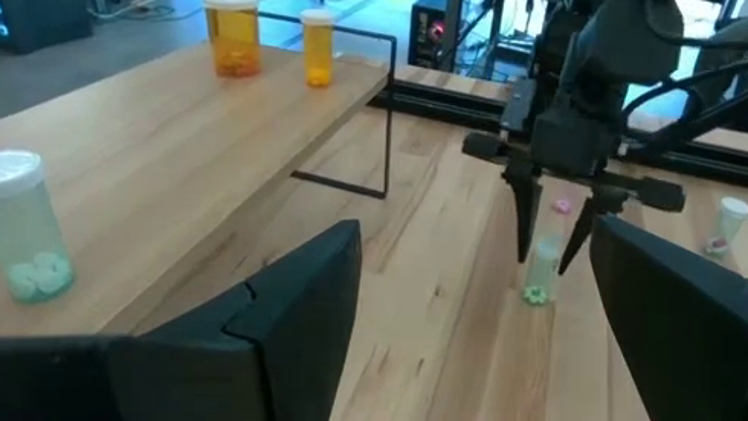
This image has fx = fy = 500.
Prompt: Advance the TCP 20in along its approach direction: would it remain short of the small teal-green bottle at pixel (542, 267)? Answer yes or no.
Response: no

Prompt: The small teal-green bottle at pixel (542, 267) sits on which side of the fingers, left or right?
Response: right

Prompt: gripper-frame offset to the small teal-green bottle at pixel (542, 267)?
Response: 3.5in right; 7.5in down; 11.2in forward

